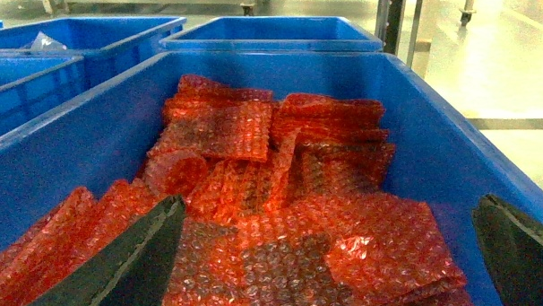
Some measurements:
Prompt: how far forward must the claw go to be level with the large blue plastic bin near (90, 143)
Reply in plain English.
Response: In the gripper's forward direction, the gap from the tips to the large blue plastic bin near (90, 143) measures 0.197 m.

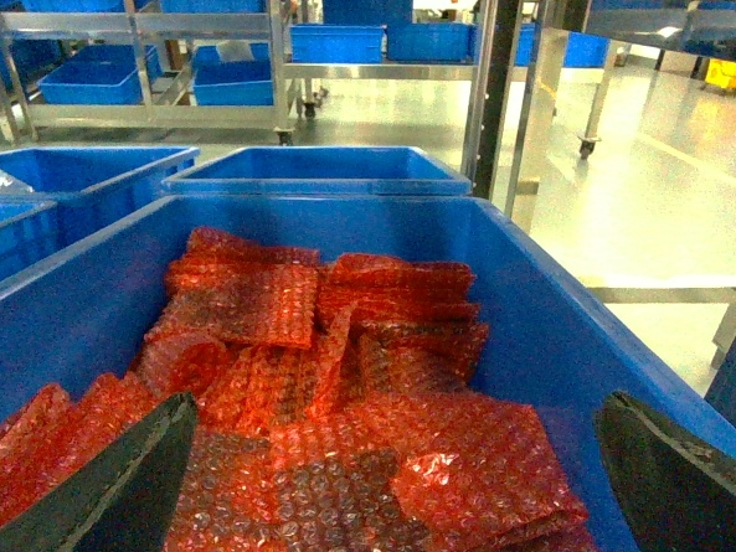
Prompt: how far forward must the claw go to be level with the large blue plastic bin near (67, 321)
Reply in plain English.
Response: In the gripper's forward direction, the gap from the tips to the large blue plastic bin near (67, 321) measures 0.198 m.

